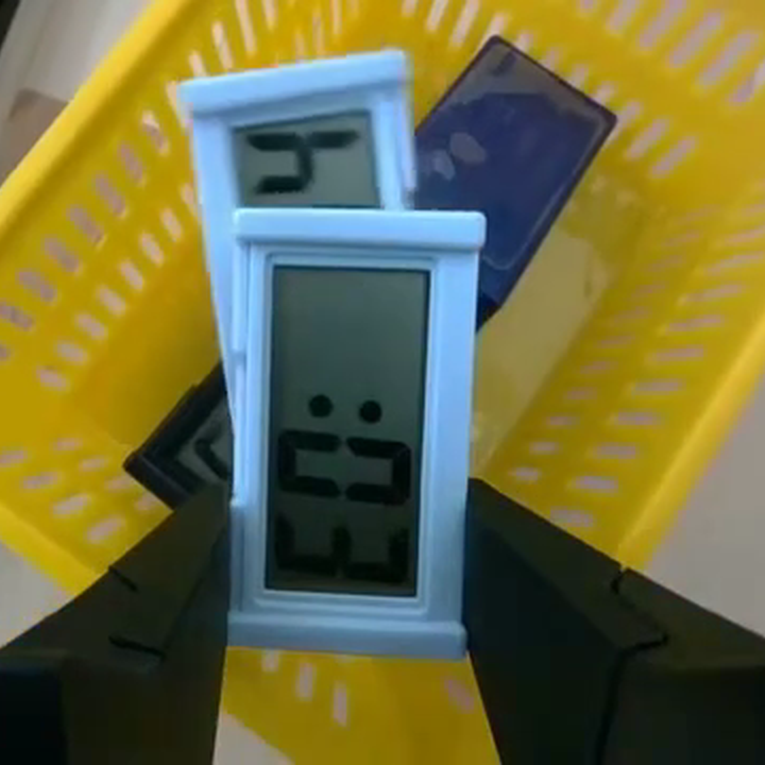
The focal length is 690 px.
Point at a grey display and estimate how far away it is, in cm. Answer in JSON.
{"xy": [351, 311], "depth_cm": 8.9}
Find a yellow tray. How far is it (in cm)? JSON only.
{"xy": [49, 343], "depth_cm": 12.7}
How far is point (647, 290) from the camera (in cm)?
14.2
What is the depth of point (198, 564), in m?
0.08
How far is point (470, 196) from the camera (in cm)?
13.2
